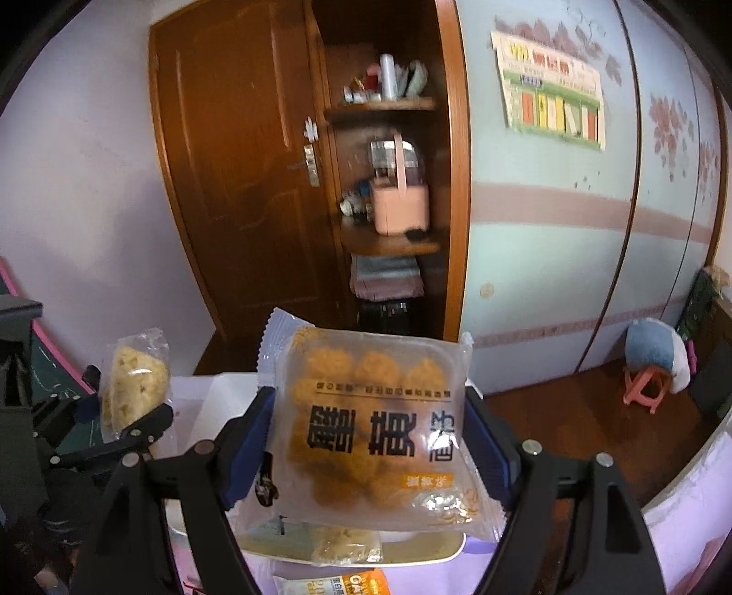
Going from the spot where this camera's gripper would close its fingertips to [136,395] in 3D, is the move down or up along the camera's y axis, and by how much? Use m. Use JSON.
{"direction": "down", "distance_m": 0.020}

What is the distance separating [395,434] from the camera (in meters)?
0.09

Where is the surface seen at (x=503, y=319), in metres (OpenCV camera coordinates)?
(0.484, 0.014, 0.907)

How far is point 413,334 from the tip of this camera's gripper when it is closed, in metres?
1.10

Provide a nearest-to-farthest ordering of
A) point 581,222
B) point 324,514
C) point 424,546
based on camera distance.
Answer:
point 324,514
point 424,546
point 581,222

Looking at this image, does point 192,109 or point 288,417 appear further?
point 192,109

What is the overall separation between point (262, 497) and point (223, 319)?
1.78m

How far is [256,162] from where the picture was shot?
111.5 cm

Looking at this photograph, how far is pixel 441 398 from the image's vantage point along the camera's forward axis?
10.0cm

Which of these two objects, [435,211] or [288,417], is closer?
[288,417]

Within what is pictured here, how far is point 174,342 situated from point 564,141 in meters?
1.83

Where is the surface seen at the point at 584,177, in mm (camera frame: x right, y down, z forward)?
(686, -432, 598)

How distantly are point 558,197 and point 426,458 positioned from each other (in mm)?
888

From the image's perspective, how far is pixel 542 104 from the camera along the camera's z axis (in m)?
0.48

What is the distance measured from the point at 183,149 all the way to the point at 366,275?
116.4 cm

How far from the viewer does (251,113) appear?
3.179 feet

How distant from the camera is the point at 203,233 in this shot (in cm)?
129.9

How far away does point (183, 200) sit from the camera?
1.17m

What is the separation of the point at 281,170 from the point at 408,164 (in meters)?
0.70

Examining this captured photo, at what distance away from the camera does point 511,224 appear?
0.70 metres

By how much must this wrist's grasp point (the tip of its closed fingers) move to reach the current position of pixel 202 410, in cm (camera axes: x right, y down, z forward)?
(-22.5, 9.4, 19.0)

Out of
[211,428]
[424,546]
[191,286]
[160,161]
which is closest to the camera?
[424,546]

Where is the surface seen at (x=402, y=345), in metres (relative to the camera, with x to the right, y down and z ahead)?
(0.015, 0.013, 0.117)

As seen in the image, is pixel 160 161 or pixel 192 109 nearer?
pixel 192 109

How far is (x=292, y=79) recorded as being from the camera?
34.95 inches

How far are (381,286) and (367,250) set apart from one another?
290mm

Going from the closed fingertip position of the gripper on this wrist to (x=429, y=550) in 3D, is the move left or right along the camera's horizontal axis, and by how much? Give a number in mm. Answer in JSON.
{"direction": "right", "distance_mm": 71}
